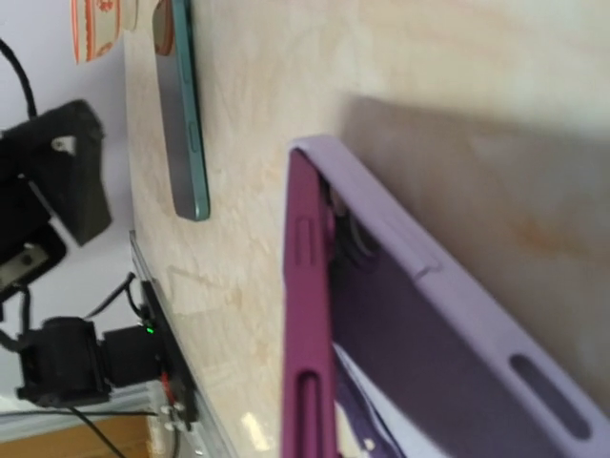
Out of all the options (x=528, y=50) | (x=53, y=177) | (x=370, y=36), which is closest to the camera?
(x=528, y=50)

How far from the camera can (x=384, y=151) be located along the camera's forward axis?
0.130 m

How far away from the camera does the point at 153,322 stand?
50.7 cm

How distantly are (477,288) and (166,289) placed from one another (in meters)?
0.422

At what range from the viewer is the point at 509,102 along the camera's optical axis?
91 millimetres

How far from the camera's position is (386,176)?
0.131m

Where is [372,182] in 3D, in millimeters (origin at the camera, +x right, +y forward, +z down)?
(17, 115, -11)

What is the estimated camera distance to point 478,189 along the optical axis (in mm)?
102

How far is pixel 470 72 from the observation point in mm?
99

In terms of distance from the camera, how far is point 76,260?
0.661 metres

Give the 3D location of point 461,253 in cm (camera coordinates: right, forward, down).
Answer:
(3.7, 10.9, 0.6)

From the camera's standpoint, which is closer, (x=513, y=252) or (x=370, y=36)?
(x=513, y=252)

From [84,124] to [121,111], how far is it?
466mm

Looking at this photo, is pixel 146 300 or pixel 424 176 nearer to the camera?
pixel 424 176

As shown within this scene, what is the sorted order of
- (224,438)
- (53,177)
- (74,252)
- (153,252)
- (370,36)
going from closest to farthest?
(370,36)
(53,177)
(224,438)
(153,252)
(74,252)

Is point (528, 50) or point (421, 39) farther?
point (421, 39)

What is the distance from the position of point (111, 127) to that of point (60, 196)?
0.434 m

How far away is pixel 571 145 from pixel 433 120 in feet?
0.123

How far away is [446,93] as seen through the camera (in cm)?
10.6

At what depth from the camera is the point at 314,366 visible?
2.66 inches

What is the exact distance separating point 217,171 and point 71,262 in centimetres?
49.3

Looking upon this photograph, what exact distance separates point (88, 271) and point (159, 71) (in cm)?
45.0

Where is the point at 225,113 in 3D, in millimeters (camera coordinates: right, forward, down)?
(-38, 241, -59)
